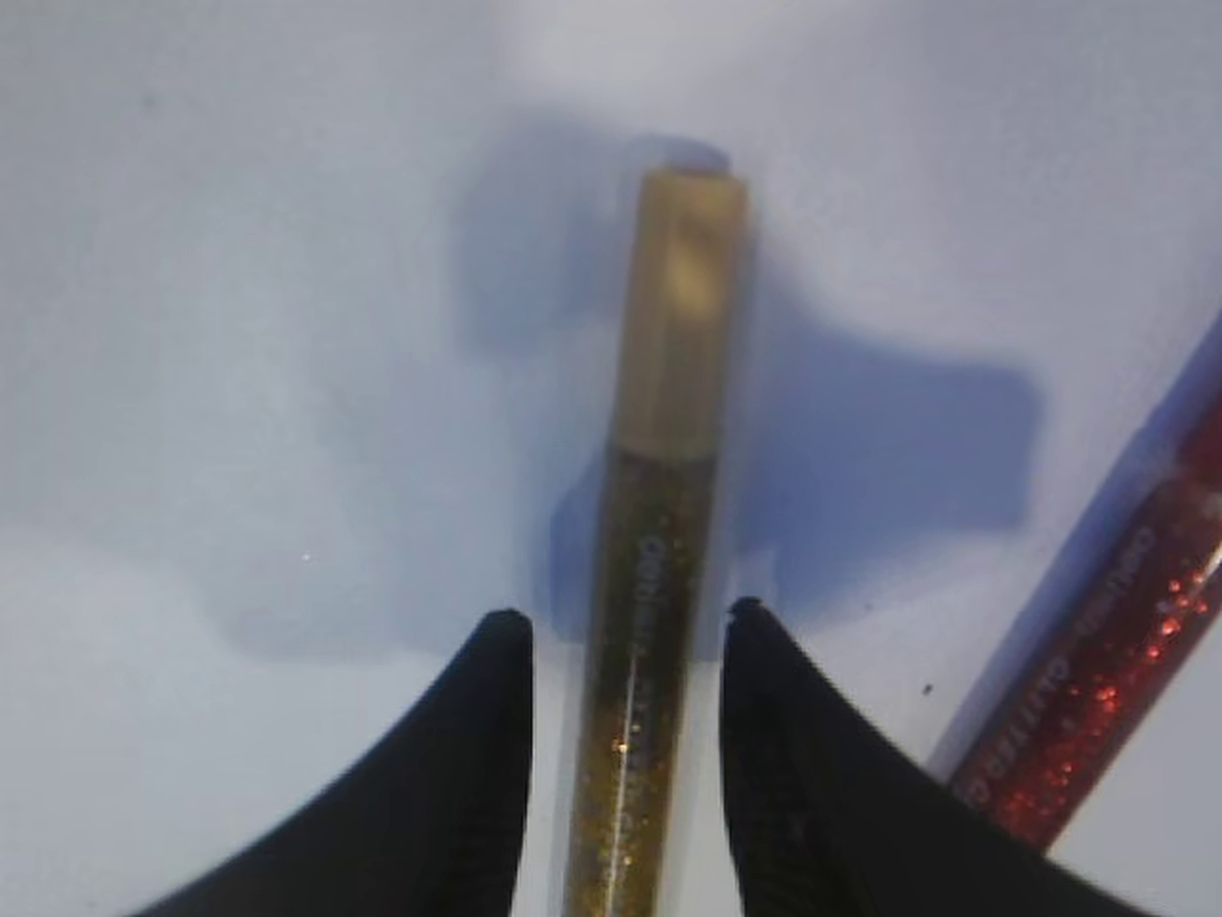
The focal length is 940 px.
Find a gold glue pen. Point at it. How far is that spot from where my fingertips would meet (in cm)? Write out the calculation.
Where the fingertips would meet: at (629, 674), depth ≈ 12.0 cm
Gold glue pen: at (659, 554), depth ≈ 11.6 cm
Ahead = object depth − fingertip depth = 11.6 − 12.0 = -0.4 cm
Right of the fingertips ≈ 0.4 cm
Down from the fingertips ≈ -1.6 cm
Total distance = √(ahead² + right² + down²) = √((-0.4)² + 0.4² + (-1.6)²) = 1.7 cm
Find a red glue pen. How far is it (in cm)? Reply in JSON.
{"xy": [1117, 633], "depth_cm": 11.9}
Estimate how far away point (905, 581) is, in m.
0.129
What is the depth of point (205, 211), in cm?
11.2
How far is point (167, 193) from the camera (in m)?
0.111
